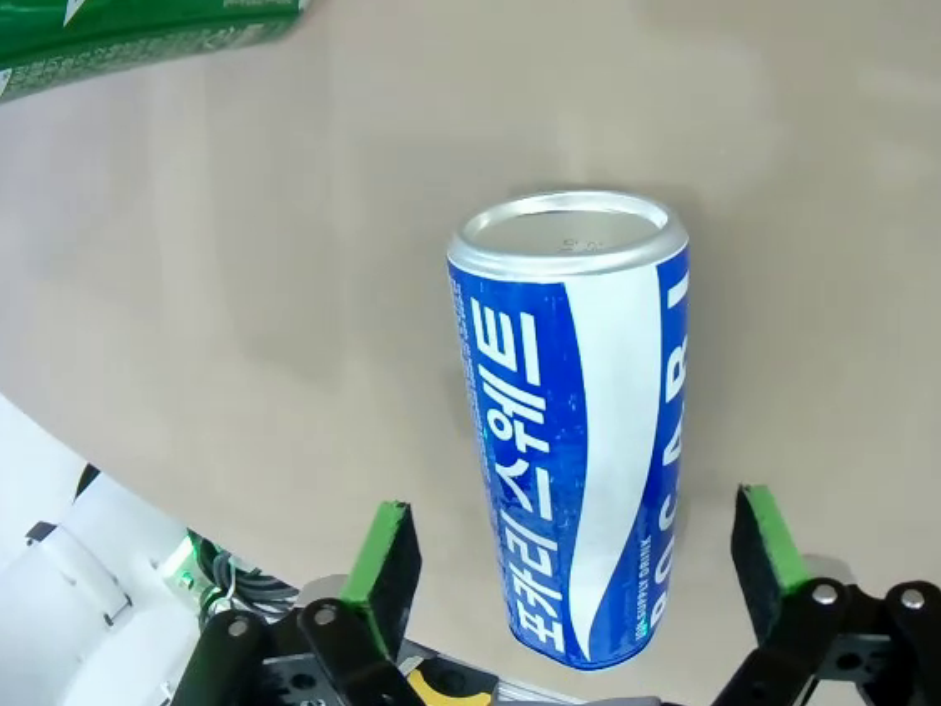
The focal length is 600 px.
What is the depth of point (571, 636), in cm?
15.4
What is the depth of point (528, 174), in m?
0.154
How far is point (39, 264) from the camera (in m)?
0.254
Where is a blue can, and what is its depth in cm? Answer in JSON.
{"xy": [569, 281], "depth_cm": 10.8}
